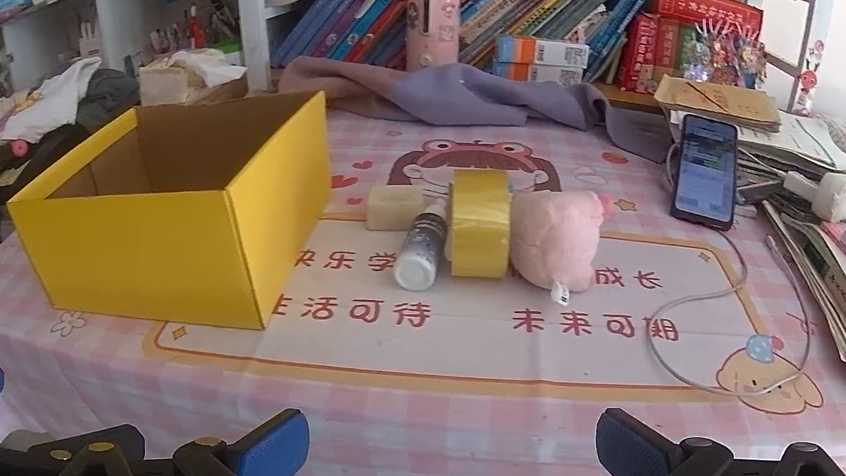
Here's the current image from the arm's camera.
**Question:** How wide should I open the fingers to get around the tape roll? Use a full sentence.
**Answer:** In reality, the tape roll is 4.4 centimetres wide.

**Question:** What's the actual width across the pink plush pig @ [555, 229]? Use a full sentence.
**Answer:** The real width of the pink plush pig @ [555, 229] is roughly 6.8 centimetres.

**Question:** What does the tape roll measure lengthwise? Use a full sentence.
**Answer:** Taking its longest dimension, the tape roll measures about 8.5 centimetres.

